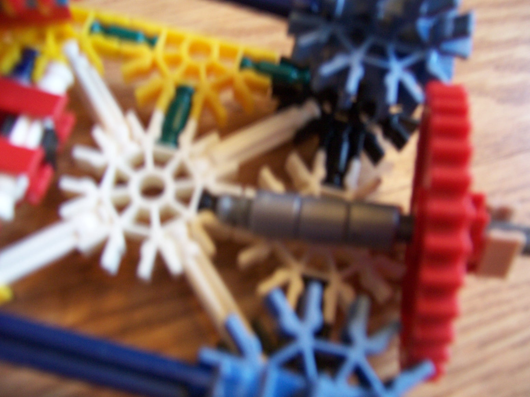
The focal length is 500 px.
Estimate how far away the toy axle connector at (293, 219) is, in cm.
10.6
